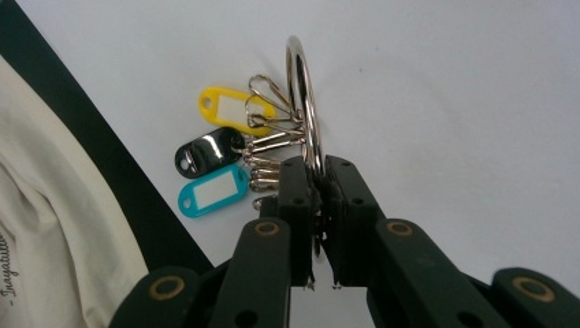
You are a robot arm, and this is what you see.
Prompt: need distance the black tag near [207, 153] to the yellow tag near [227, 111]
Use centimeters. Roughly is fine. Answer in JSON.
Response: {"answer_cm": 3}

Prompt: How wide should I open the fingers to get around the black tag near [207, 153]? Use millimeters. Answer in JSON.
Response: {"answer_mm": 22}

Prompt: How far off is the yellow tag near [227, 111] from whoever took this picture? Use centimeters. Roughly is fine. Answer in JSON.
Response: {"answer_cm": 17}

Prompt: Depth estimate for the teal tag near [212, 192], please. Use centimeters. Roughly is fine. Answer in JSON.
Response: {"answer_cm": 18}

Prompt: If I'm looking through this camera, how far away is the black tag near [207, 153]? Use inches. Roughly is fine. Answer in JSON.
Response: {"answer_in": 7}

